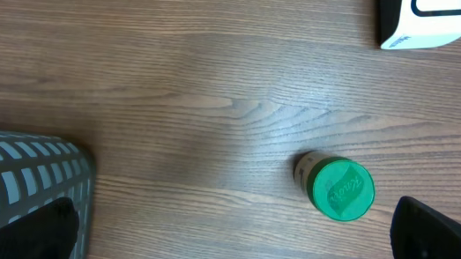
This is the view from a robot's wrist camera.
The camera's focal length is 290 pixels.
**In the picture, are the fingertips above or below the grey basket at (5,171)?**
The fingertips appear below the grey basket at (5,171) in the picture.

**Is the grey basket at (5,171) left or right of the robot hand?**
To grasp the grey basket, the jaws have to slide left.

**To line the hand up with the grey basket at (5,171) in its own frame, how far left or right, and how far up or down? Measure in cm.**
The in-plane displacement from the gripper axis to the grey basket at (5,171) amounts to 14.9 centimeters left and 5.3 centimeters down.

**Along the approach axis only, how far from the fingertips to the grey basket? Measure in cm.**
Ignoring sideways offset, the grey basket is ahead of the fingertips along the tool axis by 9.1 centimeters.

